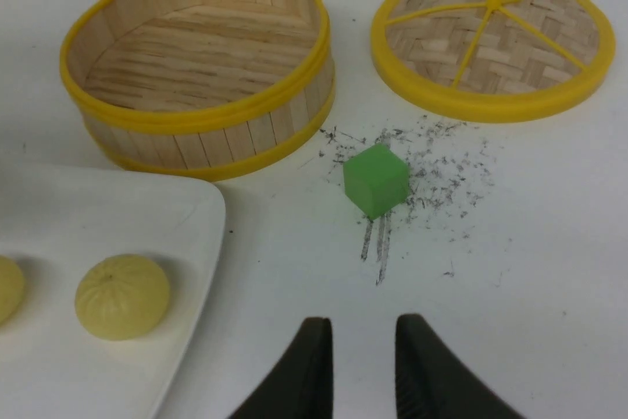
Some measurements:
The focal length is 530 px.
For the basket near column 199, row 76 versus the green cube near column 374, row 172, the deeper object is the basket.
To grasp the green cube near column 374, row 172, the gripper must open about 4.9 centimeters.
